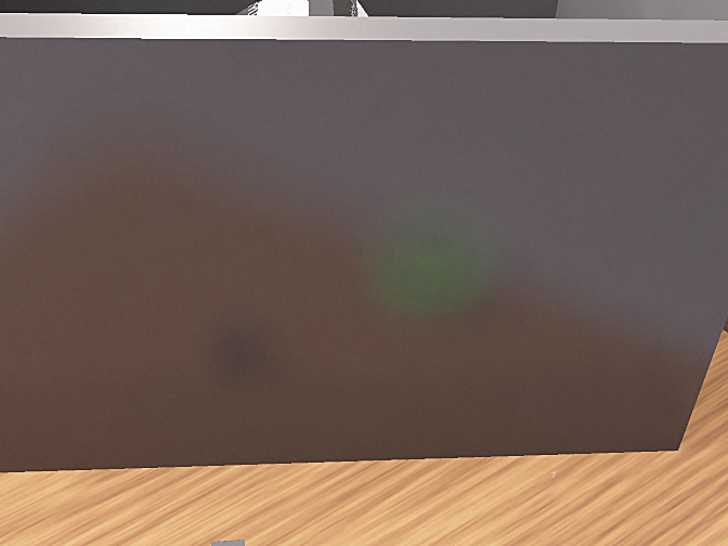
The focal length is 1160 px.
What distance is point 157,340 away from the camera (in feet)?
1.509

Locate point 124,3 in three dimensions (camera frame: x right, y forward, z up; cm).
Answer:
(-13.9, 67.8, 15.6)

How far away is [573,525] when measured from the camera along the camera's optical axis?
1.646 ft

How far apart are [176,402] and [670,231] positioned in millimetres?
212

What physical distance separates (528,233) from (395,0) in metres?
0.296

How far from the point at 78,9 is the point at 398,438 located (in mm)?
332

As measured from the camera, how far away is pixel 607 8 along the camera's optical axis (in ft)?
1.936

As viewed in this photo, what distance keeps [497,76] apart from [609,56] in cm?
3.7

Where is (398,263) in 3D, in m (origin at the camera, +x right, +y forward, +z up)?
(0.013, 0.439, 0.003)

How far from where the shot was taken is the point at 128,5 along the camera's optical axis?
67.9 cm

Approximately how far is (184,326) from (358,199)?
9.1cm

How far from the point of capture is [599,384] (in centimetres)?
49.6

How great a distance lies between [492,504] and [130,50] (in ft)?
0.842

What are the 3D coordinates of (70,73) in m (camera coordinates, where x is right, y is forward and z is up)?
(-0.093, 0.372, 0.063)

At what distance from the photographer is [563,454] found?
53.0 centimetres

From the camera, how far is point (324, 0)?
0.614 m

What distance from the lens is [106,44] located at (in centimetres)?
36.6

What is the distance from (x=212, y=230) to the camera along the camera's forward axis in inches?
16.61
